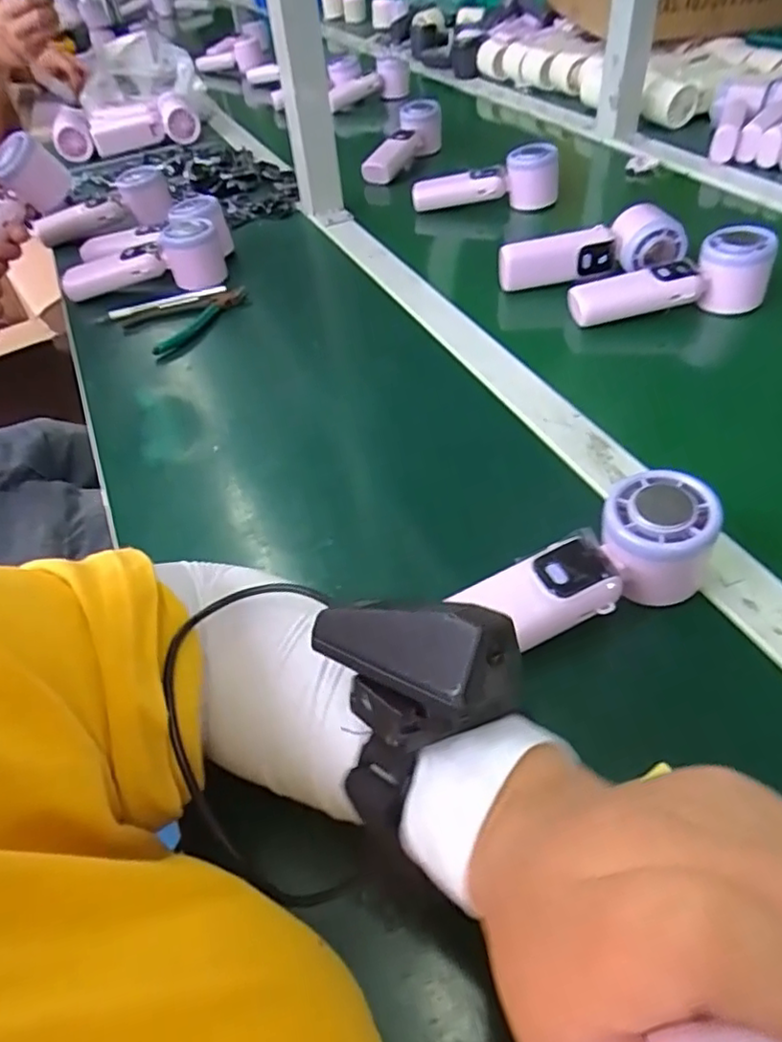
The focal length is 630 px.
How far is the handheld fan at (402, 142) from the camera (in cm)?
88.2
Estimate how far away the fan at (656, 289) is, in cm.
56.0
